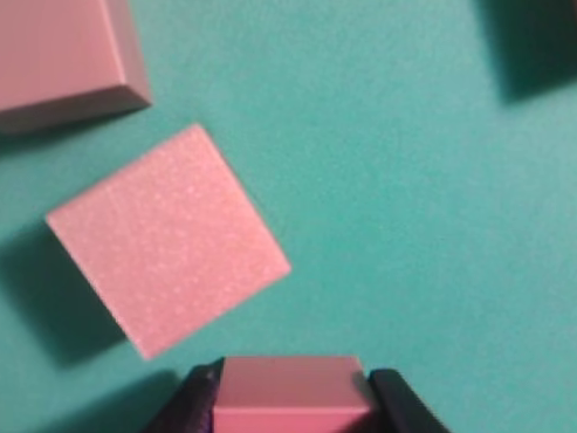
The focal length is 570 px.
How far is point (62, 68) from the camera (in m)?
0.09
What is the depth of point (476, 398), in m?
0.14
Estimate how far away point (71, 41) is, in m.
0.09
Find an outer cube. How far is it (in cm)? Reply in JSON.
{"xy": [167, 236], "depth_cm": 9.6}
